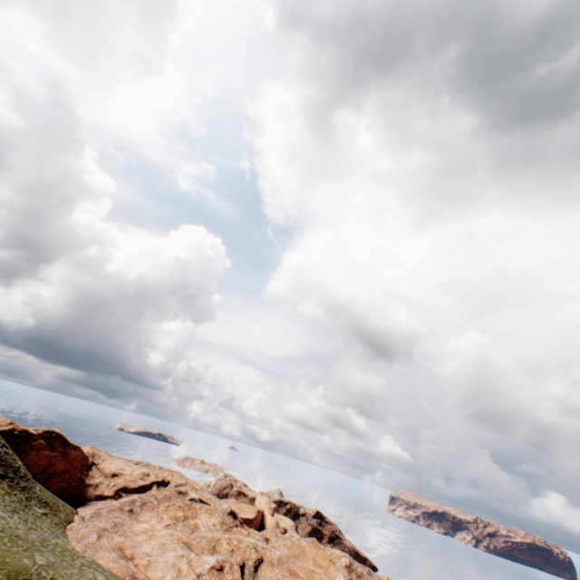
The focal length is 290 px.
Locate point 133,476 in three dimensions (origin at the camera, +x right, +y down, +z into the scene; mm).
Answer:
(-35140, 41863, 65188)

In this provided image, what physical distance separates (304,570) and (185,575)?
20107 mm

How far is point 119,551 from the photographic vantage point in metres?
31.0

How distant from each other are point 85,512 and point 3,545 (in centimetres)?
2167

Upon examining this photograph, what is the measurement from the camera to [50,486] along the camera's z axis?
151ft

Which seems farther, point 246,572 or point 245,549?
point 245,549

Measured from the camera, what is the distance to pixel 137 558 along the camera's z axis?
104 feet

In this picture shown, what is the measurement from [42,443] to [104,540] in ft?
81.8

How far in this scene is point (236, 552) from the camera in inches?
1495

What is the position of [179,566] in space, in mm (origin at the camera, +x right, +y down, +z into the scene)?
(-12375, 31117, 32594)

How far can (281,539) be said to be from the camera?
182 ft

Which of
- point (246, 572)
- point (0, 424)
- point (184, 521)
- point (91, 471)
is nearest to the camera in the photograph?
point (246, 572)

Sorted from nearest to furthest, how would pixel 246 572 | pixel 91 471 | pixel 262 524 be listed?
pixel 246 572 → pixel 91 471 → pixel 262 524

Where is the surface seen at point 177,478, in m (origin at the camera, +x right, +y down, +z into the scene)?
(-28.43, 47.38, 73.06)

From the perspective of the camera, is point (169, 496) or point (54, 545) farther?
point (169, 496)

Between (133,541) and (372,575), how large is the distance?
51609 millimetres

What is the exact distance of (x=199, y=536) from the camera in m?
44.2

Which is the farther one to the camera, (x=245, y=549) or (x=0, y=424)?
(x=0, y=424)

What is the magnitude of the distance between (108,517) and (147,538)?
696cm

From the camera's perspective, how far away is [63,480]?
4803cm

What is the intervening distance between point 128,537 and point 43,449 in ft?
77.5

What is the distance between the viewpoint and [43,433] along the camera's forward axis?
47031mm

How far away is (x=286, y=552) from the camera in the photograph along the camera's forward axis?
1800 inches
